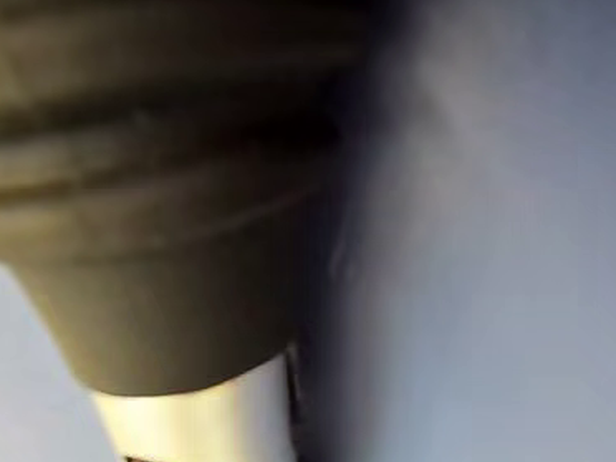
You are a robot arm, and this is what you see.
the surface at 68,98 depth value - 7 centimetres
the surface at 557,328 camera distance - 12 centimetres
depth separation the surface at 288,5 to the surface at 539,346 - 5 centimetres
